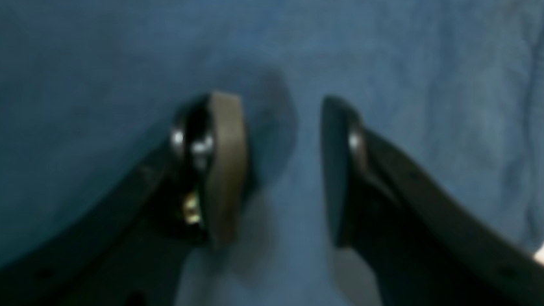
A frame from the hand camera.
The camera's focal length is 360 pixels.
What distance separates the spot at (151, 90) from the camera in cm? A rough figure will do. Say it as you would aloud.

eleven centimetres

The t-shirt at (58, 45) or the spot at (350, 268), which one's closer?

the t-shirt at (58, 45)

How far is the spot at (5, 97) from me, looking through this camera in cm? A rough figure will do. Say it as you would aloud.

ten centimetres

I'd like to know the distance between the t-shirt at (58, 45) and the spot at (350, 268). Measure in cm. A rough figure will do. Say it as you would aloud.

twelve centimetres

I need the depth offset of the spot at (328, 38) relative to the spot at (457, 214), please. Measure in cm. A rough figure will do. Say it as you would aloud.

six centimetres

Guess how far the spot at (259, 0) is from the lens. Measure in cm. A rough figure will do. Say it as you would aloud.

twelve centimetres

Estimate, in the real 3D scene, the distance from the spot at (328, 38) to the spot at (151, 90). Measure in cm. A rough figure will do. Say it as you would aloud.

six centimetres

